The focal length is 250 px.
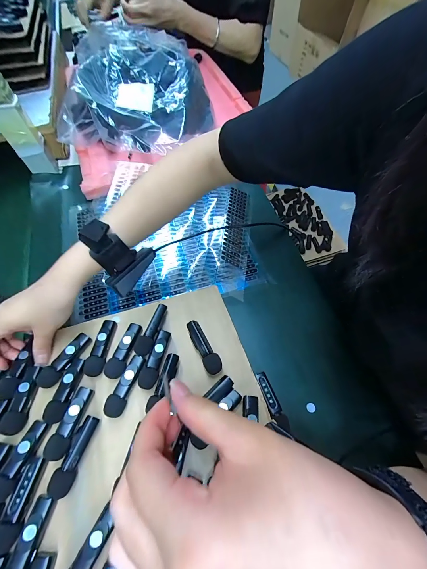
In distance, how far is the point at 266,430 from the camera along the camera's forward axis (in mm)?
110

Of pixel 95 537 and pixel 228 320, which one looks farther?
pixel 228 320

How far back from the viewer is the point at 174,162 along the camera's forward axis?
0.264 meters

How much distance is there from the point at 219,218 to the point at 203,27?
0.639 metres

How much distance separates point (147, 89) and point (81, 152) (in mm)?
197

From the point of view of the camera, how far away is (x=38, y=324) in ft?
0.824

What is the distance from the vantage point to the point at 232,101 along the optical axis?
564mm

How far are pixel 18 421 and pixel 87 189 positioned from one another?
0.346 meters

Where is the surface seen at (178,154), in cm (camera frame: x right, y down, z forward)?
(-3.8, -14.0, 26.5)

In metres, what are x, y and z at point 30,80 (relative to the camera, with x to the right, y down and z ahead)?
(-0.362, -0.403, 0.488)

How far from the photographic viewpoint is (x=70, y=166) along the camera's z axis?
49.2 cm

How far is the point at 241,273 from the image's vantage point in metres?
0.370

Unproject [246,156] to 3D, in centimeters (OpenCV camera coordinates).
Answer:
(3.6, -13.7, 26.5)

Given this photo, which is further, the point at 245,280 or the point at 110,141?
the point at 110,141

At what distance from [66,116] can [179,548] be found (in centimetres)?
55.4

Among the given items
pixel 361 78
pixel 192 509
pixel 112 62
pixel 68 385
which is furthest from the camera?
pixel 112 62

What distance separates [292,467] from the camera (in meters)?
0.095

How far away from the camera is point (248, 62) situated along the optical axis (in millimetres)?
727

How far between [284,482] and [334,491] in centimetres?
1.9

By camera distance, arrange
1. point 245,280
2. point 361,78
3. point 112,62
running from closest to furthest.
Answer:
point 361,78 < point 245,280 < point 112,62

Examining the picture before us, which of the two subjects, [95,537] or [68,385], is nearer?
[95,537]

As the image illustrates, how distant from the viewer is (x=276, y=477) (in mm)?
90

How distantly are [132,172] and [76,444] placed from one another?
399mm
